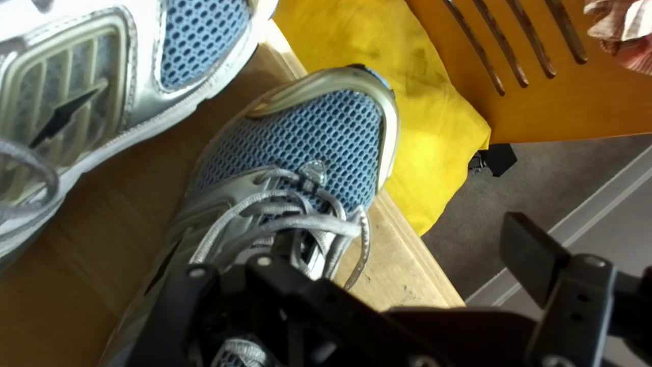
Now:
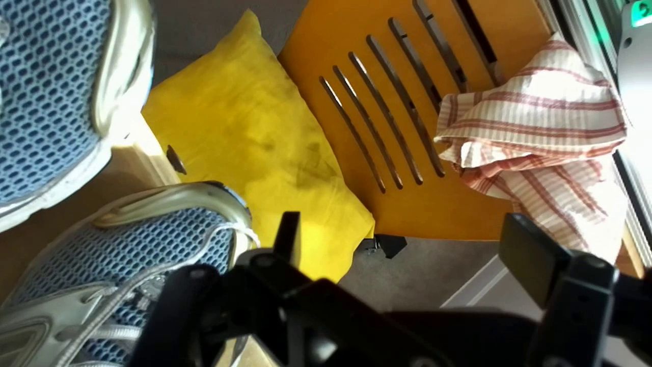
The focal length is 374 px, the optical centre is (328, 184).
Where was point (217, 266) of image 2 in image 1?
[369, 151]
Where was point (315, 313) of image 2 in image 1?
on the gripper
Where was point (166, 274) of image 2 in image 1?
[323, 159]
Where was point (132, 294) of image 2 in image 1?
[297, 177]
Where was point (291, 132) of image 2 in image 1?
[395, 37]
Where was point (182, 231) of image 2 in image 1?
[333, 114]
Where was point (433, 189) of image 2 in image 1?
[569, 82]
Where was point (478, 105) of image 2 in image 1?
out of view
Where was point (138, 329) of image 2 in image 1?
[308, 208]
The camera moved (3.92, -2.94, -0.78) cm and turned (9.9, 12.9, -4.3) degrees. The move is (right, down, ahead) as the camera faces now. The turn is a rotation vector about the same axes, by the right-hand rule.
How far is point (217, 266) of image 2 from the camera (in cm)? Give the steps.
In image 1: (369, 151)
Lens distortion: small
Corrected for the turn = (369, 151) rotated by (-9.9, -12.9, 4.3) degrees = (284, 216)
Disparity in x = 284 - 217 = 67 px
Pixels from centre = 284 - 328 = -44 px
Depth = (focal length * move right - pixels from centre * move ahead) / disparity = (374 * 3.92 - (-44) * (-0.78)) / 67 = (1466.08 - 34.32) / 67 = 1431.76 / 67 = 21.4 cm
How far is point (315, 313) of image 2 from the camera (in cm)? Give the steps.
In image 1: it moves with the camera, so can't triangulate
Depth by eye ~ 8.6 cm
